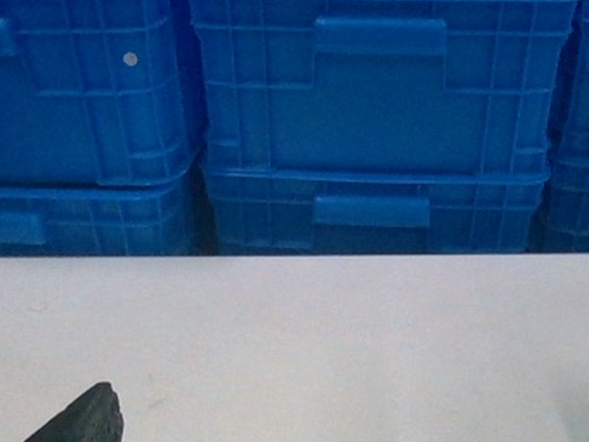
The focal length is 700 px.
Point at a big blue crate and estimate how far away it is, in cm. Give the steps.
Pixel: (407, 77)
Opposite edges: (201, 48), (560, 48)
Size in the image = 560 - 201 = 359 px
Real size: about 29.1 cm
Distance from the camera = focal length * real size / size in the image = 700 * 29.1 / 359 = 56.7 cm
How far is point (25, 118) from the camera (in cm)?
55.8
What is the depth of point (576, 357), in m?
0.49
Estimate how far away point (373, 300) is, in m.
0.55
